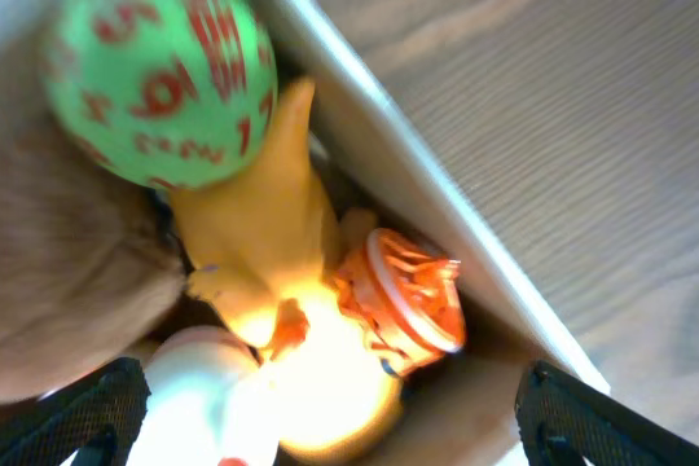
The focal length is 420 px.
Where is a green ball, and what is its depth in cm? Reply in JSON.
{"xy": [158, 70], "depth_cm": 10.5}
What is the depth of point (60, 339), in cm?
13.0
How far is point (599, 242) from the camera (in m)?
0.23
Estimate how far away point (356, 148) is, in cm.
16.3
